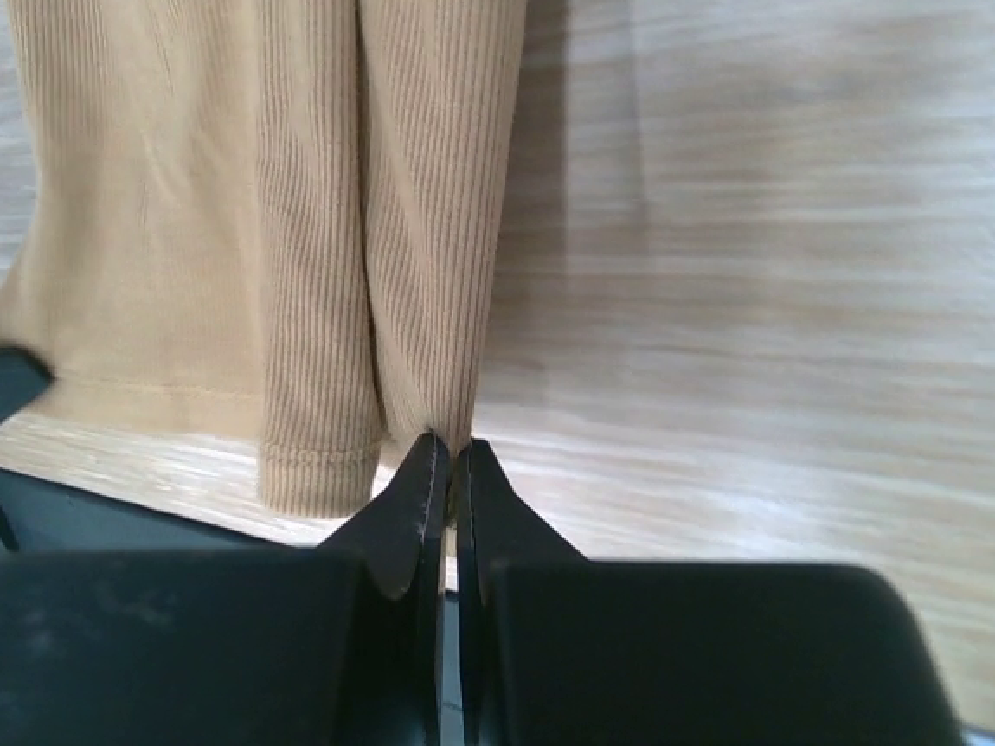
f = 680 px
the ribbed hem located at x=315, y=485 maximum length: 26 mm
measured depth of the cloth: 147 mm
